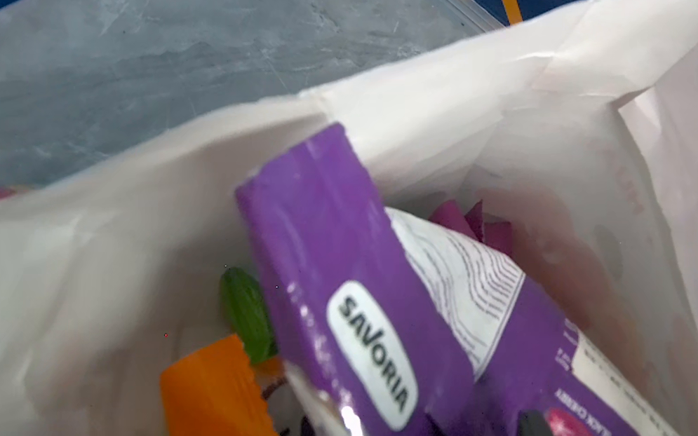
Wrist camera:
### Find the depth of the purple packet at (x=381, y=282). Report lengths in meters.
0.083 meters

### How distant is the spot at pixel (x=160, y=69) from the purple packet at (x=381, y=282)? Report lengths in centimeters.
38.2 centimeters

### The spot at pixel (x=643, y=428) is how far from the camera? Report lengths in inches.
4.3 inches

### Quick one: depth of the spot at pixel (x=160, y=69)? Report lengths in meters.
0.412 meters

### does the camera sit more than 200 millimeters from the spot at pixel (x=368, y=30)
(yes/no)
yes

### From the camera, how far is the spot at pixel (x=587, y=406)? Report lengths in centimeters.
10.8 centimeters

